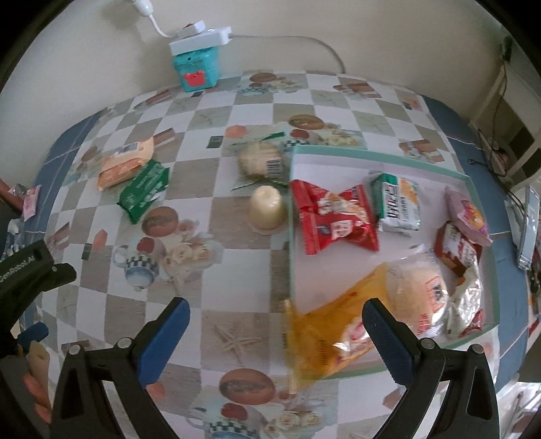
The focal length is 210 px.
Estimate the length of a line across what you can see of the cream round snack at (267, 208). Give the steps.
Physical size ≈ 4.6 cm
Edge pixels: (266, 230), (269, 185)
Size in pixels = √((269 - 266)² + (230 - 185)²) = 45 px
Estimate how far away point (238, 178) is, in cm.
24.2
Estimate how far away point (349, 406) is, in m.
0.148
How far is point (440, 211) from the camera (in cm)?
22.3
